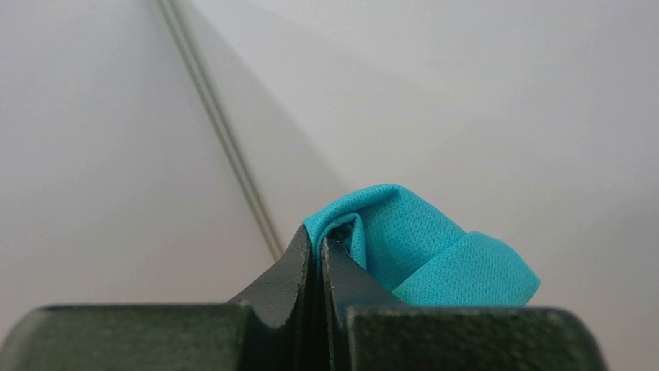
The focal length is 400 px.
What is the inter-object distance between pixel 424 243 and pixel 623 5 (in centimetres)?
37.4

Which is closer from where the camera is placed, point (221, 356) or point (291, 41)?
point (221, 356)

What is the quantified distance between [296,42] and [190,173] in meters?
0.333

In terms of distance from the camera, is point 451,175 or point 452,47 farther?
point 451,175

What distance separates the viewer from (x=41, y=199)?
0.614m

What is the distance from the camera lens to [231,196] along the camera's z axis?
32.64 inches

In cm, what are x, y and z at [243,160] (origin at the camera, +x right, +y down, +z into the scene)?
(-17.6, -5.0, 81.9)

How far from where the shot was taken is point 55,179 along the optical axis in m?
0.626

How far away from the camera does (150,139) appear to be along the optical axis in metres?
0.720

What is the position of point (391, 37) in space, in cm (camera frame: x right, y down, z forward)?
(8.0, -19.1, 51.6)

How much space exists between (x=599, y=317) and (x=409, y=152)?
325 millimetres

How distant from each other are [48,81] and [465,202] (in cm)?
66.5

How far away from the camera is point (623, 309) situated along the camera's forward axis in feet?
1.630

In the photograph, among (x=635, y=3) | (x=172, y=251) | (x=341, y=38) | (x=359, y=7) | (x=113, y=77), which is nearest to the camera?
(x=635, y=3)

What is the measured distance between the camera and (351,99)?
0.596 m

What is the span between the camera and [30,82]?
0.604m

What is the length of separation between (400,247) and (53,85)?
0.690 meters

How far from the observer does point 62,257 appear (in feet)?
2.078

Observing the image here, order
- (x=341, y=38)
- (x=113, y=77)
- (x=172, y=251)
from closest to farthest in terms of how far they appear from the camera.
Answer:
(x=341, y=38), (x=113, y=77), (x=172, y=251)

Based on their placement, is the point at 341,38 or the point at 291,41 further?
the point at 291,41

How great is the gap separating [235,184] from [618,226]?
2.126 feet

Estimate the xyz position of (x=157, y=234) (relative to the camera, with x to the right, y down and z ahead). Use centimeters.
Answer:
(-31.7, 9.1, 73.0)

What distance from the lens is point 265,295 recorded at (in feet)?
0.271
